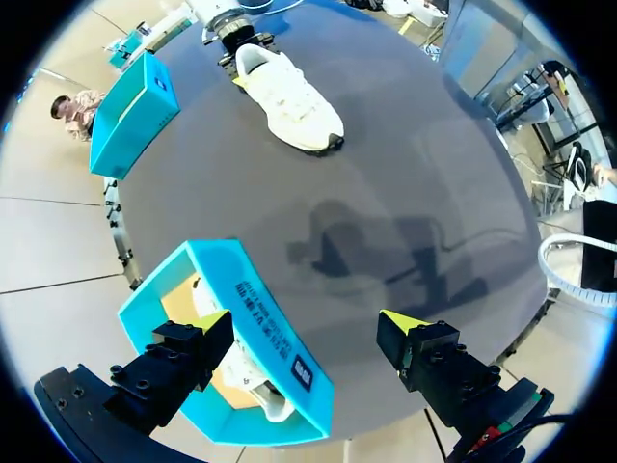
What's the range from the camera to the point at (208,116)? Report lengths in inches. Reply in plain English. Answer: The camera sees the point at (208,116) at a depth of 15.1 in.
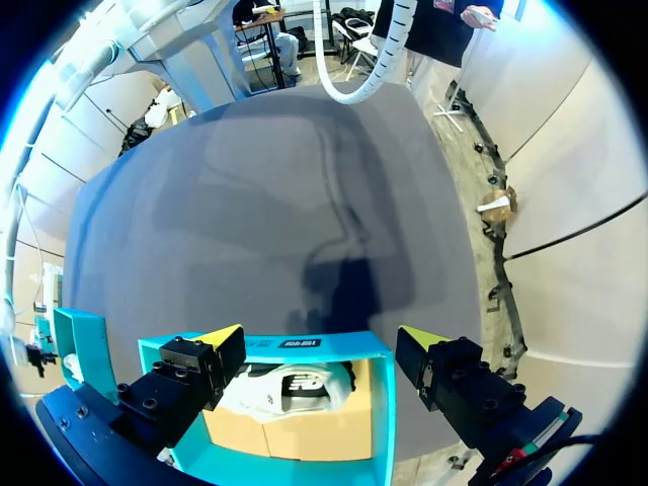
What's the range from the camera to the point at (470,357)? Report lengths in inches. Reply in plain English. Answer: The camera sees the point at (470,357) at a depth of 2.5 in.
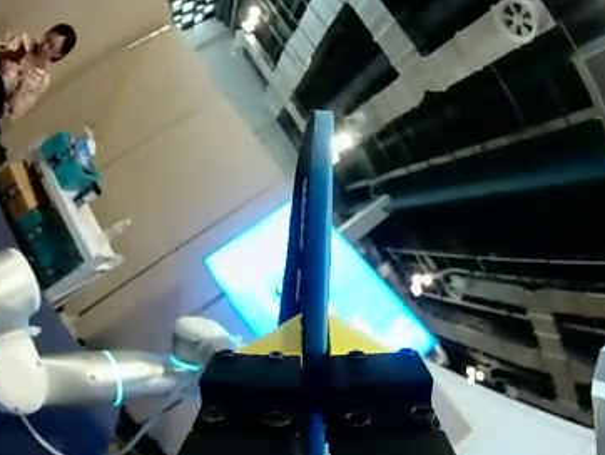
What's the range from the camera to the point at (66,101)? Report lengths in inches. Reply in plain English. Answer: The camera sees the point at (66,101) at a depth of 82.2 in.
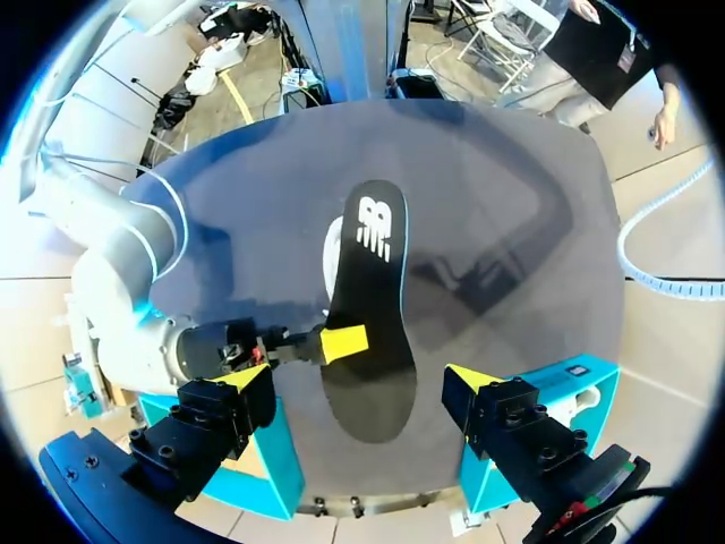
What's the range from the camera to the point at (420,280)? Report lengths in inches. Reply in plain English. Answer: The camera sees the point at (420,280) at a depth of 17.0 in.
